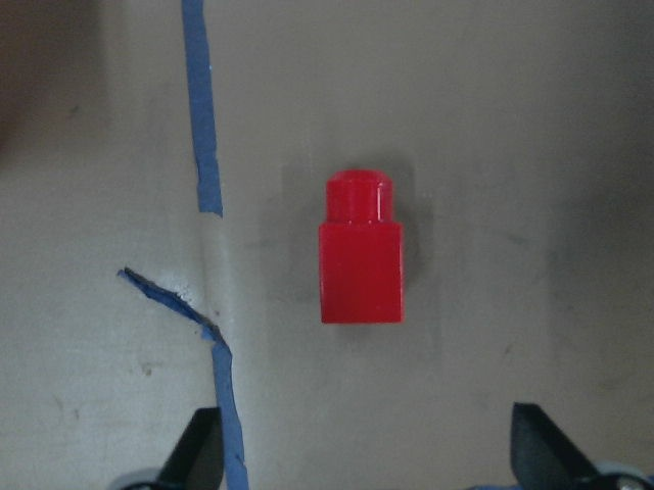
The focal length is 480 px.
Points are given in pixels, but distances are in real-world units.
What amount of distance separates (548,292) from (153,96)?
18.9 centimetres

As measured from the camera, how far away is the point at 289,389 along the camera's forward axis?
0.700ft

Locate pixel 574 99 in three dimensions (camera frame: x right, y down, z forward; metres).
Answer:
(0.102, -0.061, 0.198)

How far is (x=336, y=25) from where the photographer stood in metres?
0.20

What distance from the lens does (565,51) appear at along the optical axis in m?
0.20

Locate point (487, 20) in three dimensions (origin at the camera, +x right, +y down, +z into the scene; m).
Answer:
(0.065, -0.093, 0.196)

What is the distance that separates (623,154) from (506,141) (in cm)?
5.0

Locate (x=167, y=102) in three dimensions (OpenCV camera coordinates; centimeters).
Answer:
(-6.9, -6.1, 20.2)

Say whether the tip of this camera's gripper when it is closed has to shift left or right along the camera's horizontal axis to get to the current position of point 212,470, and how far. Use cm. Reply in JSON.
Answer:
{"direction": "left", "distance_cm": 4.5}

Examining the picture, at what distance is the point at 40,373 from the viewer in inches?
8.50

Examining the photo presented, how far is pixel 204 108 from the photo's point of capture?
202 mm

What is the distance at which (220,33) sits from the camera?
0.653 ft

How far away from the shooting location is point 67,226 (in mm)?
209

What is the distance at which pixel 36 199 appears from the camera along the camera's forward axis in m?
0.21

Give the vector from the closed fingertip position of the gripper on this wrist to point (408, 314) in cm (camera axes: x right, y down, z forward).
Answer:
(2.3, -2.7, 4.9)

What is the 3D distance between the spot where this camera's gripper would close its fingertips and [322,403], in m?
0.06

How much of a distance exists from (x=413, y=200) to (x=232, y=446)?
0.14m

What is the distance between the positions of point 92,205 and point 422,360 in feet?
0.53

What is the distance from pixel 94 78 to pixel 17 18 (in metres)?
0.04

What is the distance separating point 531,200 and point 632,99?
58 millimetres

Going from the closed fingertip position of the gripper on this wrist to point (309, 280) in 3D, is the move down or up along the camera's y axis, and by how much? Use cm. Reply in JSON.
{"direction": "up", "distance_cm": 4.2}

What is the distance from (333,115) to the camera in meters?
0.20
